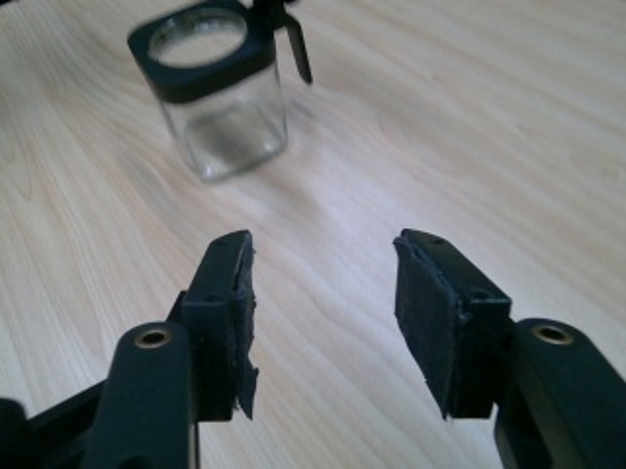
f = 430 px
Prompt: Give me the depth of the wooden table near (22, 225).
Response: 0.275 m

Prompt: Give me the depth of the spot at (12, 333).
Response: 0.230 m

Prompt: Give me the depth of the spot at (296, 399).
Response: 0.202 m

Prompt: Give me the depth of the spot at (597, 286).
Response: 0.227 m

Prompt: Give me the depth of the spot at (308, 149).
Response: 0.297 m

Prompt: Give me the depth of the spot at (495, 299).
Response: 0.071 m

